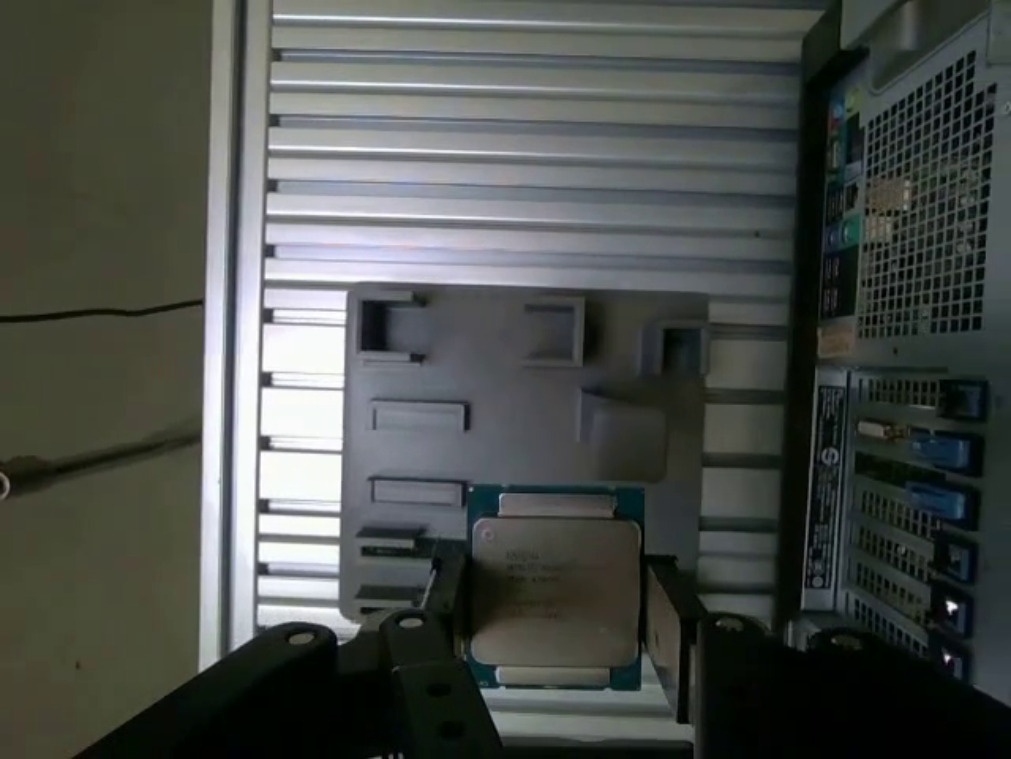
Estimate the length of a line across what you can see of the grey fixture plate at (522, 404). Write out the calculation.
Physical size: about 21.5 cm
Opposite edges: (345, 450), (700, 460)
Size in pixels = sqrt((700 - 345)^2 + (460 - 450)^2) = 355 px
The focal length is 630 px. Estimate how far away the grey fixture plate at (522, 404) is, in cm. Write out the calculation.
Distance = focal length * physical size / size in pixels = 630 * 21.5 / 355 = 38.2 cm
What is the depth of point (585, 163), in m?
0.38
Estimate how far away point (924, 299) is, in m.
0.27
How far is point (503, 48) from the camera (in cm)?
37.6
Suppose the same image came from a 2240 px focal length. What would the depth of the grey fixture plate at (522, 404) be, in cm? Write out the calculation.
Distance = focal length * physical size / size in pixels = 2240 * 21.5 / 355 = 135.7 cm
